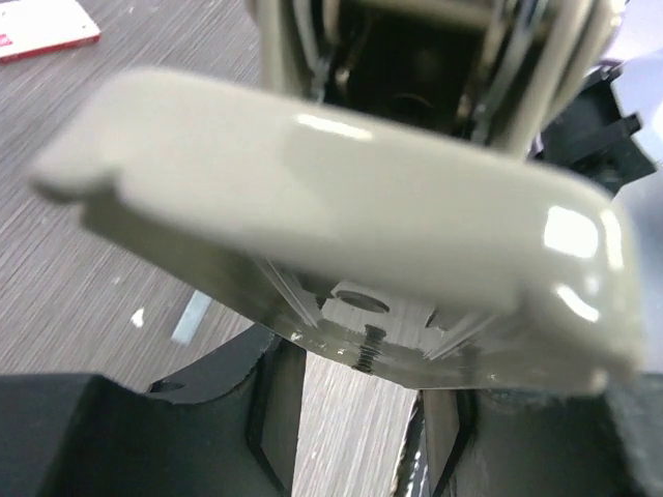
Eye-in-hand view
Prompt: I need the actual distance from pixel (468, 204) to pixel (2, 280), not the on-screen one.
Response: ~298 mm

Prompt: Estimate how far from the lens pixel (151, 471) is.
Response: ~48 mm

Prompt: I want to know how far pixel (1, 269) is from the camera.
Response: ~264 mm

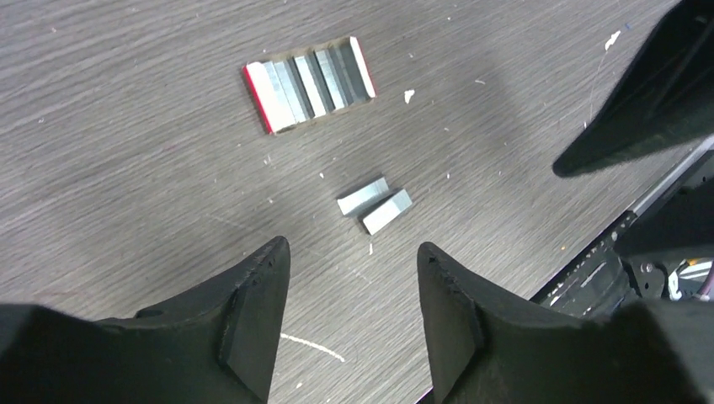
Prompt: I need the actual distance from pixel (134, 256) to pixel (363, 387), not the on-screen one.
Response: ~159 mm

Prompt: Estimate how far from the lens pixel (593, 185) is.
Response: ~328 mm

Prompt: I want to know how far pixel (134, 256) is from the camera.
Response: ~182 mm

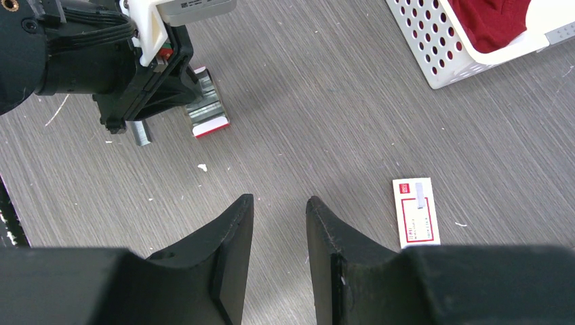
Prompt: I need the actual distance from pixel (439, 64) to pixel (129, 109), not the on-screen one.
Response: ~284 mm

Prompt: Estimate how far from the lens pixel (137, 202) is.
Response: ~302 mm

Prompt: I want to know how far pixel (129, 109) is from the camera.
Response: ~216 mm

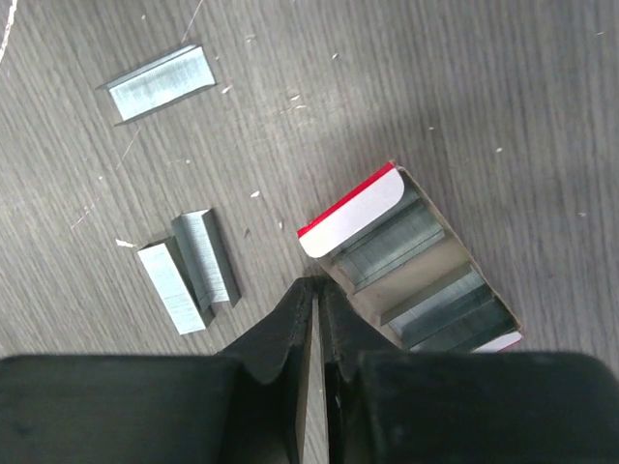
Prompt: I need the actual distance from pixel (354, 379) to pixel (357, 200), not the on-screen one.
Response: ~87 mm

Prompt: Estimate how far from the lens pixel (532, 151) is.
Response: ~121 mm

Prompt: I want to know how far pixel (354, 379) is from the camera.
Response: ~40 mm

